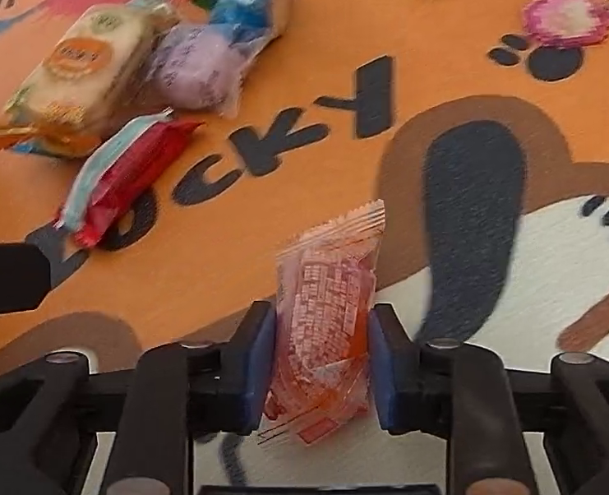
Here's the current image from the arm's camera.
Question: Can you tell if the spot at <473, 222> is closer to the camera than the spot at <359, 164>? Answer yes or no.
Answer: yes

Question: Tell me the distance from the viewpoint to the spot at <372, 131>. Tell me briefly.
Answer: I'd estimate 9.1 inches.

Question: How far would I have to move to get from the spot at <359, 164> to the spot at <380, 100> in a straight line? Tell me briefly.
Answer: Just about 1.4 inches.

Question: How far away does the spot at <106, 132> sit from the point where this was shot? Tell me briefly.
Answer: Roughly 9.5 inches from the viewpoint.

